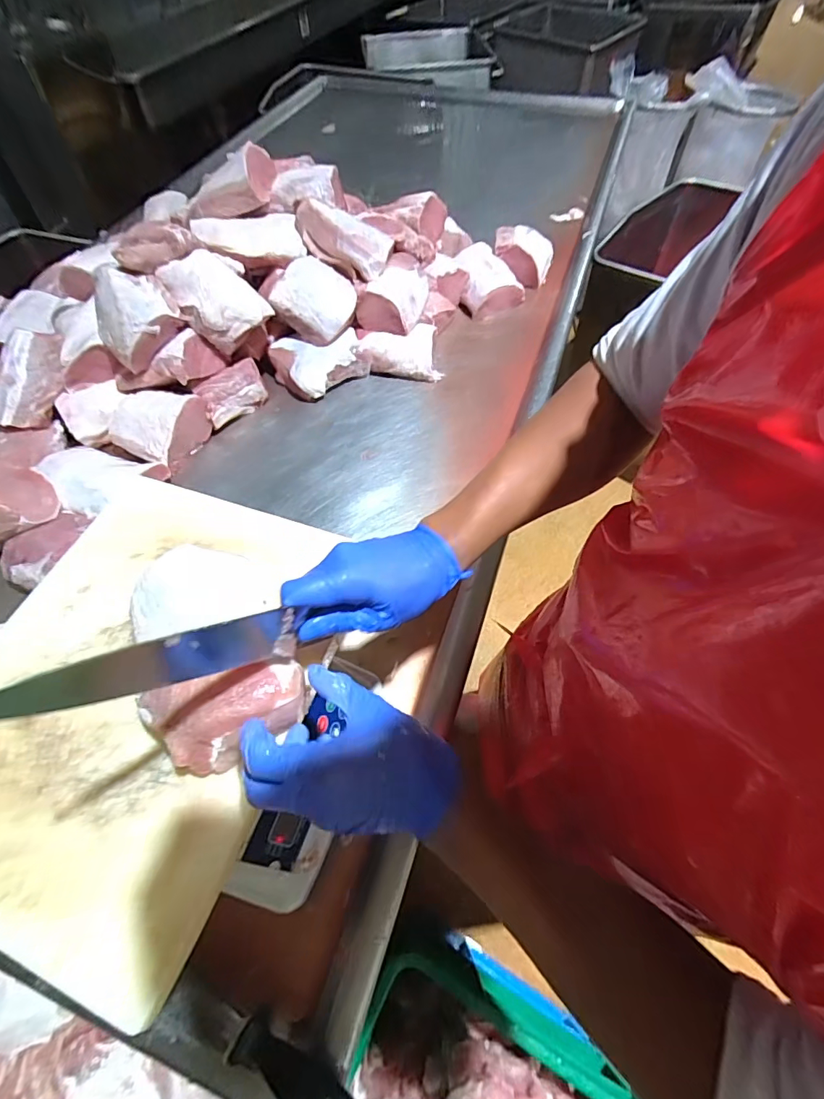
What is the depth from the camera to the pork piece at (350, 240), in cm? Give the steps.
Edge pixels: (295, 214), (387, 263)
Real size across the view ≈ 18.7 cm
Apparent size = sqrt((387 - 295)^2 + (263 - 214)^2) = 104 px
Focal length ≈ 470 px
Distance = focal length * real size / apparent size = 470 * 18.7 / 104 = 84.5 cm
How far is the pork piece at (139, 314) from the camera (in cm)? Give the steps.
Edge pixels: (97, 273), (160, 350)
Real size across the view ≈ 15.6 cm
Apparent size = sqrt((160 - 97)^2 + (350 - 273)^2) = 99 px
Distance = focal length * real size / apparent size = 470 * 15.6 / 99 = 74.1 cm
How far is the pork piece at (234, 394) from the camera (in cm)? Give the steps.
Edge pixels: (205, 411), (262, 379)
Real size across the view ≈ 11.1 cm
Apparent size = sqrt((262 - 205)^2 + (411 - 379)^2) = 65 px
Distance = focal length * real size / apparent size = 470 * 11.1 / 65 = 80.3 cm
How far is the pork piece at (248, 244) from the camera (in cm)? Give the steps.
Edge pixels: (201, 245), (302, 239)
Real size across the view ≈ 17.9 cm
Apparent size = sqrt((302 - 201)^2 + (245 - 239)^2) = 101 px
Distance = focal length * real size / apparent size = 470 * 17.9 / 101 = 83.3 cm
